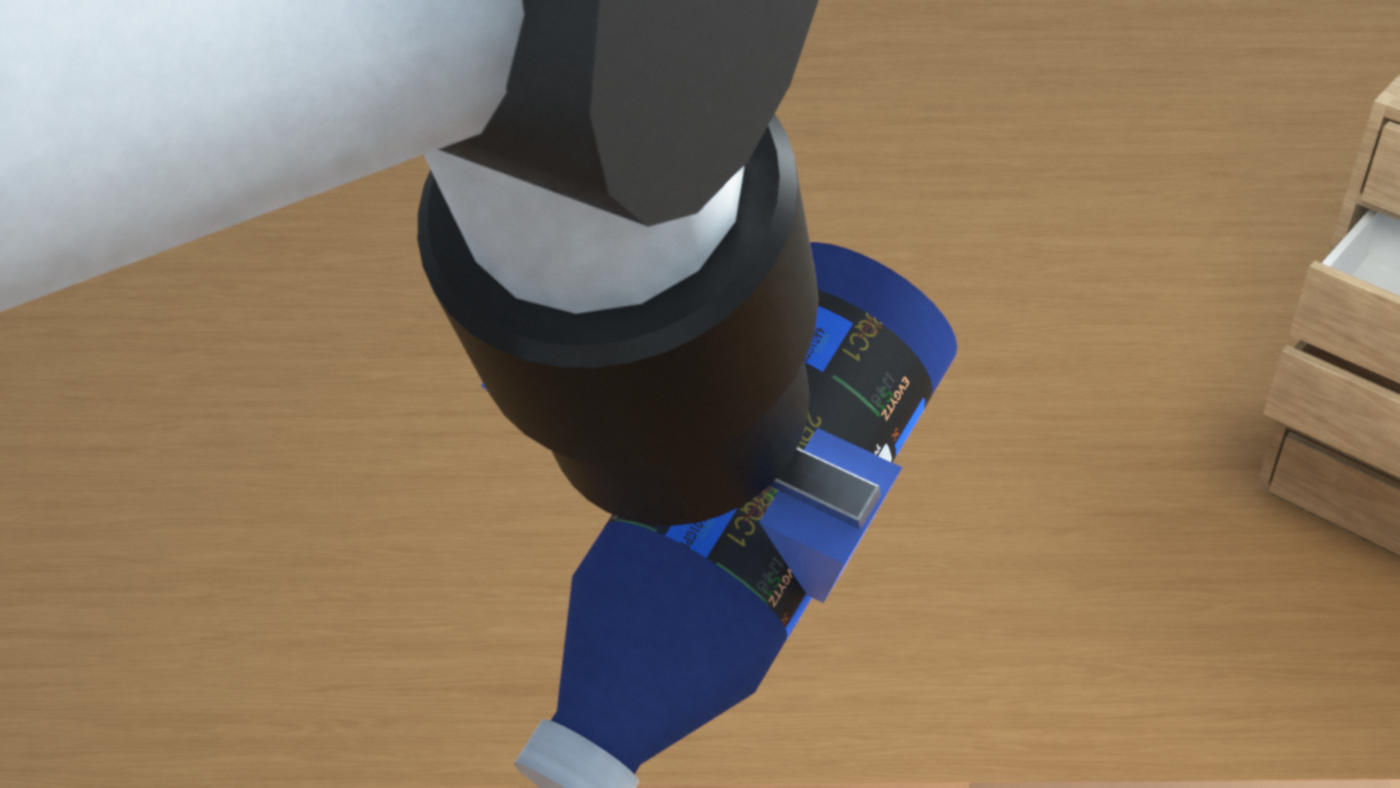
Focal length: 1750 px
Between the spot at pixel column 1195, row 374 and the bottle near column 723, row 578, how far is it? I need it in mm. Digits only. 1886
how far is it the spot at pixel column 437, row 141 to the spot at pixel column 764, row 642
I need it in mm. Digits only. 237
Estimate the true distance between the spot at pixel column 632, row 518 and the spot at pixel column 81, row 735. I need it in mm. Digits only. 1584
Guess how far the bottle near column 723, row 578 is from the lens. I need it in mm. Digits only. 444
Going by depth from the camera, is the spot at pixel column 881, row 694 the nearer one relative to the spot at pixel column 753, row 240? Nope.
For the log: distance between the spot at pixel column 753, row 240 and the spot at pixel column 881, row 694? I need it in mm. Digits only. 1577
